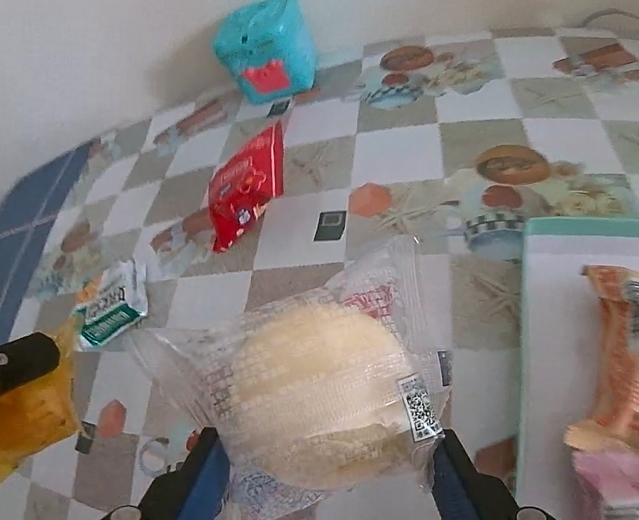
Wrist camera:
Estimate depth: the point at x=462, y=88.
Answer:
Maybe 32.8 cm.
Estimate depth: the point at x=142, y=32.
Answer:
Maybe 41.5 cm.
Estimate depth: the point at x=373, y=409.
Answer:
Maybe 10.6 cm.
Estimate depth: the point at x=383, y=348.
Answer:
Maybe 11.5 cm.
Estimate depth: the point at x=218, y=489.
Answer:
Maybe 9.3 cm.
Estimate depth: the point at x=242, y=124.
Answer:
Maybe 40.6 cm.
